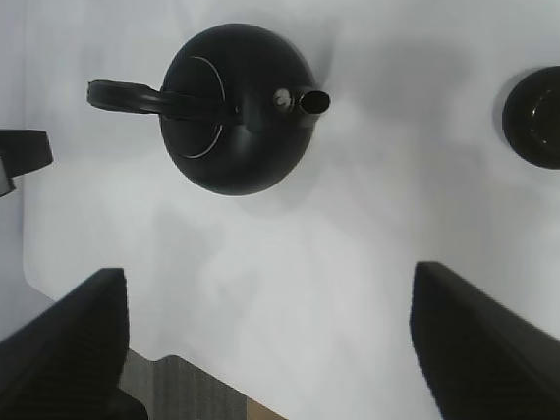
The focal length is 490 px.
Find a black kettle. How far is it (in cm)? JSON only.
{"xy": [239, 105], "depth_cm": 31.1}
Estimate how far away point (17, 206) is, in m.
0.747
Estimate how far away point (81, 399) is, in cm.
9.3
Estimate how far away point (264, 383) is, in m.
0.401
